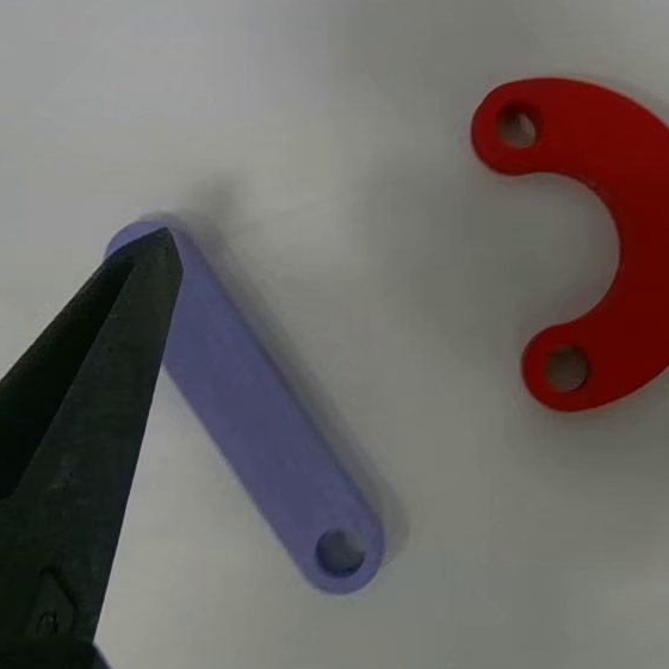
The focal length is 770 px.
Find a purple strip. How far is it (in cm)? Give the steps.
Pixel: (258, 422)
Edge pixels: (207, 431), (284, 379)
Apparent span = √((284 - 207)² + (431 - 379)²) = 93 px
Real span ≈ 1.9 cm
Distance from the camera = focal length × real span / apparent span = 770 × 1.9 / 93 = 15.7 cm
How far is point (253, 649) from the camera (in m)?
0.160
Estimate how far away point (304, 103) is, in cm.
16.7
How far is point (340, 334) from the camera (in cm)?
16.3
